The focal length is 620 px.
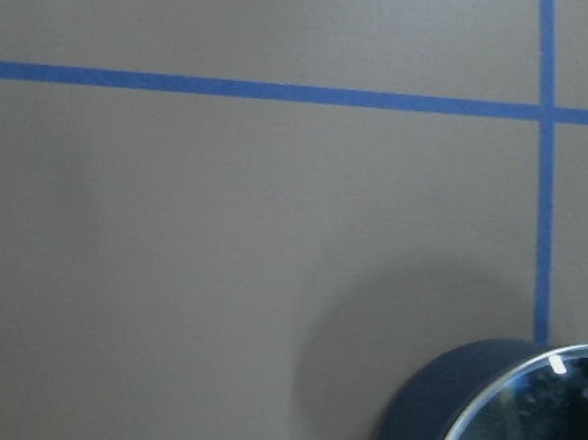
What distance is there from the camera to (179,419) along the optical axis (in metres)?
0.347

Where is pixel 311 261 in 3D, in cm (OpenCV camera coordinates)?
(1.0, 2.5, 37.0)

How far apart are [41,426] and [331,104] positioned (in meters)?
0.252

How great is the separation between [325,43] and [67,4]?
0.155 m

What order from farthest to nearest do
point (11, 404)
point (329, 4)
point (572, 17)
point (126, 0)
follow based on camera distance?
point (572, 17) → point (329, 4) → point (126, 0) → point (11, 404)

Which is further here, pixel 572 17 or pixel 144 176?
pixel 572 17

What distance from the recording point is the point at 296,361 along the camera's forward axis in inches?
14.30

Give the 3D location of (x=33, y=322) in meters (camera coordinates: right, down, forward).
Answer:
(-0.146, 0.058, 0.335)

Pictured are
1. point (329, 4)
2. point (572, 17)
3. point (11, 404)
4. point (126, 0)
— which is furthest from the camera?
point (572, 17)

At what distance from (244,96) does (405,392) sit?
20.0 cm

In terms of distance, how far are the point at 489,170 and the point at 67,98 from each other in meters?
0.260

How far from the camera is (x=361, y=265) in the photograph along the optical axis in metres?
0.376

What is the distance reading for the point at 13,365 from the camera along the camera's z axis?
331 mm

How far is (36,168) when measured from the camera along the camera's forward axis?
0.342m

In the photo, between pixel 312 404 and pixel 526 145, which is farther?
pixel 526 145

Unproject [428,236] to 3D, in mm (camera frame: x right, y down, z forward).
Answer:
(82, 10, 385)

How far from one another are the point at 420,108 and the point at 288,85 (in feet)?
0.273

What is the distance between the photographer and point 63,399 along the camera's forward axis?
0.335 metres

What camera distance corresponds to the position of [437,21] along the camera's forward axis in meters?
0.398

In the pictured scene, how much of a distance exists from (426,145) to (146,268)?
0.187 m

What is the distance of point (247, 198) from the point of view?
14.38 inches

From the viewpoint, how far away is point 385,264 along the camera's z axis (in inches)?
14.91

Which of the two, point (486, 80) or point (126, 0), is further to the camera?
point (486, 80)
